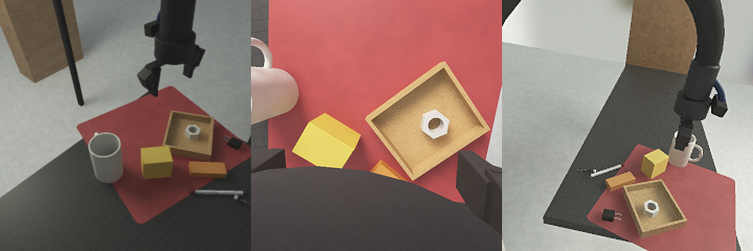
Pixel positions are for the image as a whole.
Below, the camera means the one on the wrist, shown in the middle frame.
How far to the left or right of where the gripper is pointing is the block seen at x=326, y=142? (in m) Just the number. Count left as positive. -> 0.075
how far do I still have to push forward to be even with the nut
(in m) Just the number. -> 0.194
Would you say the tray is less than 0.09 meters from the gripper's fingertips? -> no
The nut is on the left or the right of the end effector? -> right
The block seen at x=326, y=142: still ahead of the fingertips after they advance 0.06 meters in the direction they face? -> yes
